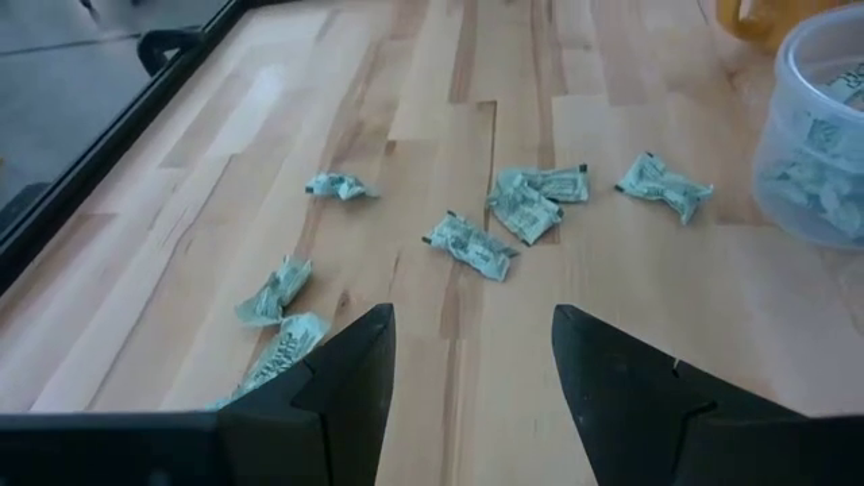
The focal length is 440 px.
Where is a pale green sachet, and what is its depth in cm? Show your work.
Location: (650, 182)
Edges: (629, 169), (698, 205)
Apparent size = sqrt((698 - 629)**2 + (205 - 169)**2) = 78 px
Real size ~ 4.6 cm
Distance from the camera = focal length * real size / apparent size = 440 * 4.6 / 78 = 25.9 cm
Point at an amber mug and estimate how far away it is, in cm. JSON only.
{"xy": [760, 27], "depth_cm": 32.3}
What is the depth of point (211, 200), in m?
0.348
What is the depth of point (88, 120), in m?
2.267
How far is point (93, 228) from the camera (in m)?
0.353
